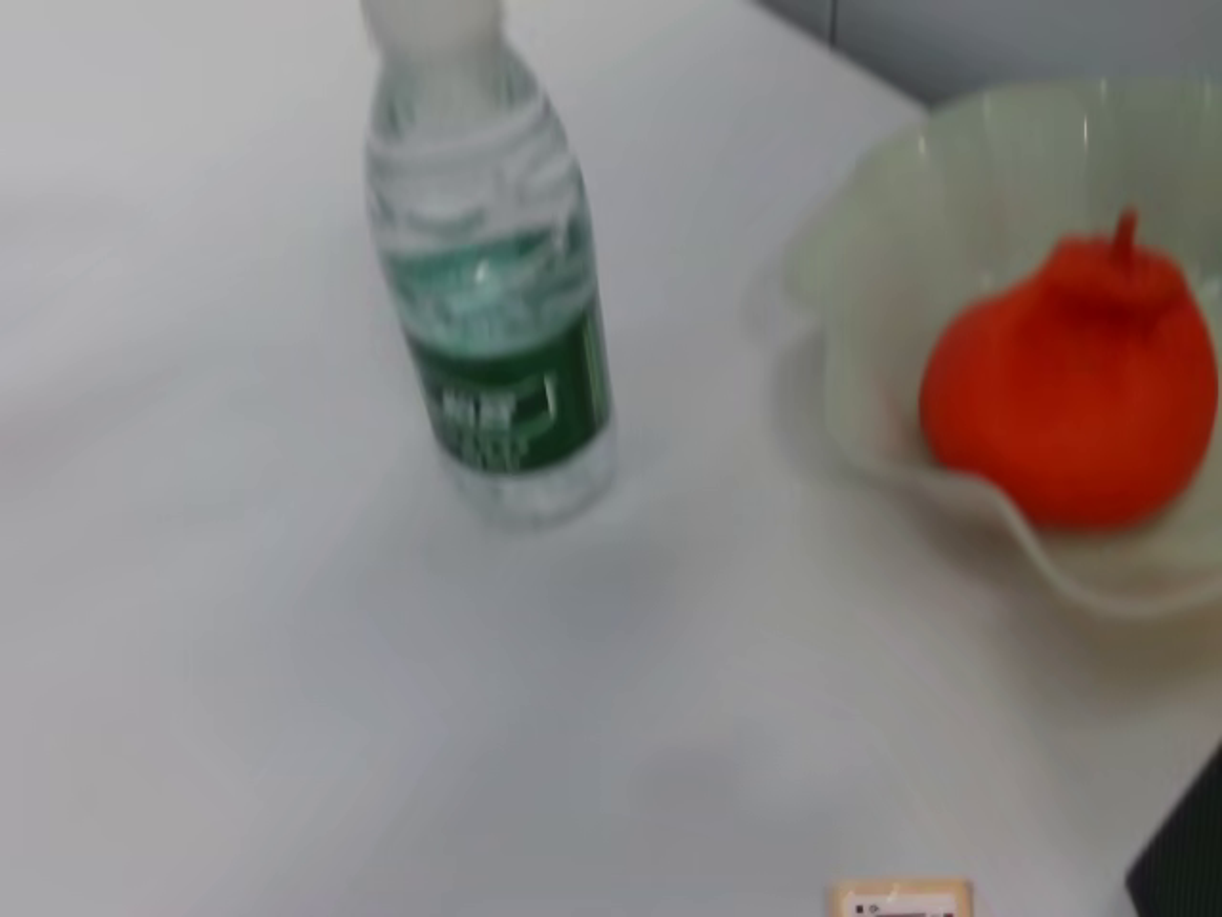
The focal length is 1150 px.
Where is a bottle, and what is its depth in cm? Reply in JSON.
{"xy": [491, 304], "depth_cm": 30.7}
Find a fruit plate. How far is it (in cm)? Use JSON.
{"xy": [860, 289], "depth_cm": 38.3}
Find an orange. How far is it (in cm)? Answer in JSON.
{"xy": [1068, 404], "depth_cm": 33.5}
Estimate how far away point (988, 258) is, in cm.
41.7
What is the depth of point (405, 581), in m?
0.374
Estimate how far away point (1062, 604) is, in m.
0.350
